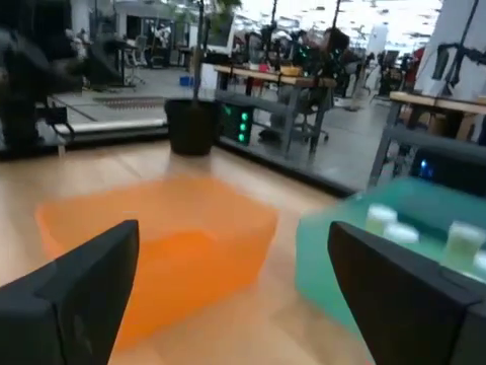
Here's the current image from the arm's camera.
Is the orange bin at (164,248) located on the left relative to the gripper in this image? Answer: Yes
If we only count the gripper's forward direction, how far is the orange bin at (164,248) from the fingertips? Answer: 201 millimetres
